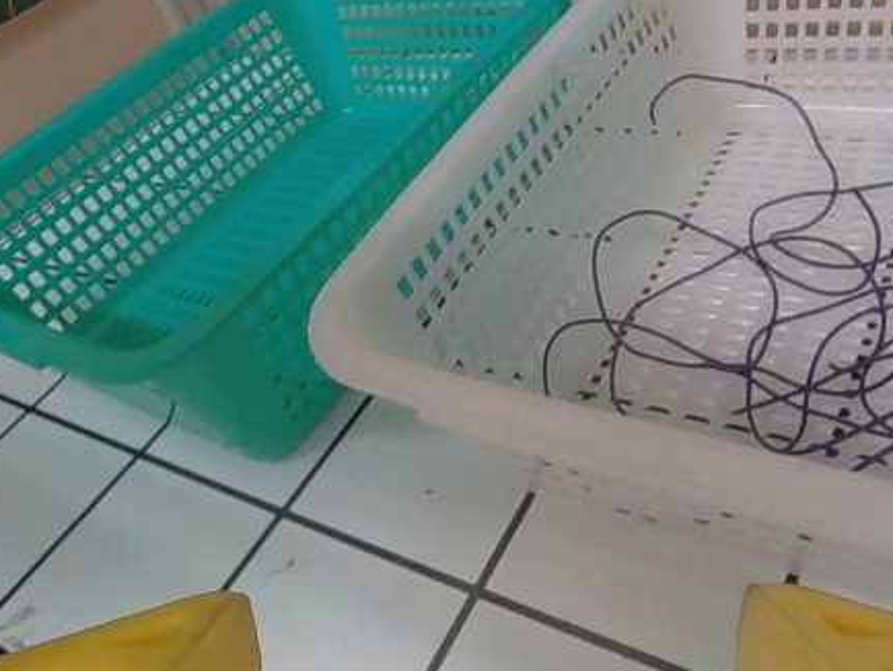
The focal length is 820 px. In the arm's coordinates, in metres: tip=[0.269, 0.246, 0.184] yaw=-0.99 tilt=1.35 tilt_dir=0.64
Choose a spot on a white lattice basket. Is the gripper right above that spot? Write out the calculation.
White lattice basket: at (501, 231)
Where the gripper would land: below the picture
Offset right in the picture ~ -0.019 m
Offset up in the picture ~ 0.231 m
Picture right, in the arm's axes = (cos(yaw), sin(yaw)) = (cos(-0.99), sin(-0.99)) = (0.549, -0.836)
Picture up, in the arm's axes = (-sin(yaw), cos(yaw)) = (0.836, 0.549)
Move = offset right * picture right + offset up * picture up = -0.019 * (0.549, -0.836) + 0.231 * (0.836, 0.549) = (0.183, 0.143) m
Target = tip + move = (0.269, 0.246) + (0.183, 0.143) = (0.452, 0.389) m
Distance to move = sqrt(0.183**2 + 0.143**2) = 0.232 m
Lined up (within 0.02 m)? 0.232 >= 0.02, so no
